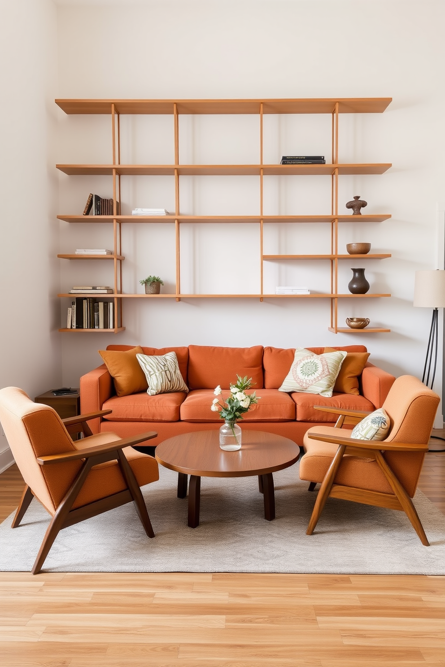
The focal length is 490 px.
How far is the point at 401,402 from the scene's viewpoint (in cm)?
267

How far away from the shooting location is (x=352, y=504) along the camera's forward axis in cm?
304

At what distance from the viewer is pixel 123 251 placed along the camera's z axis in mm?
4832

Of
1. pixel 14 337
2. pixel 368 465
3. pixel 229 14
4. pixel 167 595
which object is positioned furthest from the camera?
pixel 229 14

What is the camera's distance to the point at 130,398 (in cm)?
394

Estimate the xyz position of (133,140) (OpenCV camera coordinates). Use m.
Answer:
(-0.86, -1.86, 4.74)

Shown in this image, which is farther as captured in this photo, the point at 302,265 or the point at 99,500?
the point at 302,265

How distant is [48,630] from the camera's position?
74.9 inches

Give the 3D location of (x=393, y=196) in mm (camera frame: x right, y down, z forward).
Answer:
(1639, -1316, 4719)

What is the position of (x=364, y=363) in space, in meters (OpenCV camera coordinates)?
(1.21, 0.25, 4.20)

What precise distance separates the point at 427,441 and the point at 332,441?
497 mm

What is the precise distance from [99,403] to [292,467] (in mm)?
1578

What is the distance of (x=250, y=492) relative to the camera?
3244 mm

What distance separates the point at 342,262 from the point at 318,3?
2425 millimetres

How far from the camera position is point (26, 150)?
13.4 feet

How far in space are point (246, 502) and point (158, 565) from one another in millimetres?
861

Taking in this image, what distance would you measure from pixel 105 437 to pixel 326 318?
2.64 meters

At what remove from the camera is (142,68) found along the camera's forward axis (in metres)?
4.70

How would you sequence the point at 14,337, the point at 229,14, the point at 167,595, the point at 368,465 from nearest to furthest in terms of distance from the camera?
the point at 167,595 → the point at 368,465 → the point at 14,337 → the point at 229,14

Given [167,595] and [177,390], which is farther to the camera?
[177,390]

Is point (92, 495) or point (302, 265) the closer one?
point (92, 495)

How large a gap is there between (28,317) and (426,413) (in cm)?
317

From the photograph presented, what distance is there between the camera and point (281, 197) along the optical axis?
15.6 feet
